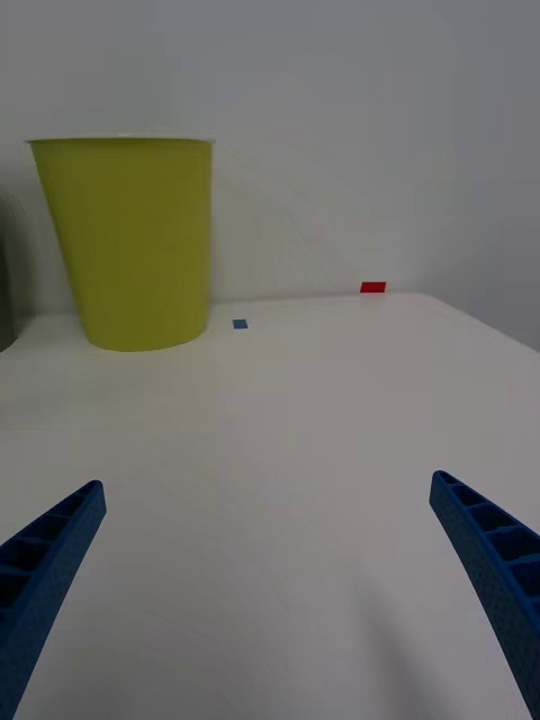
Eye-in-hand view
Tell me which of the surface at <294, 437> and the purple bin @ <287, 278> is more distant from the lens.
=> Not in frame
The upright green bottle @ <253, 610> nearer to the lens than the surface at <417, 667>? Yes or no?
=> Not in frame
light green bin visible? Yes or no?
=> Yes
